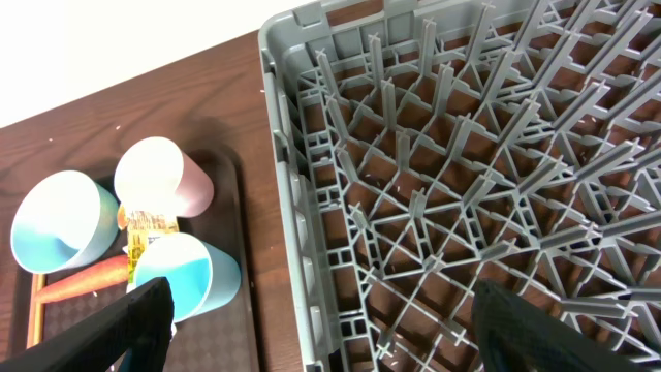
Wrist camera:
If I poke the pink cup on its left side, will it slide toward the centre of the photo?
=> Yes.
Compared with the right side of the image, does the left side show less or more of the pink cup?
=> More.
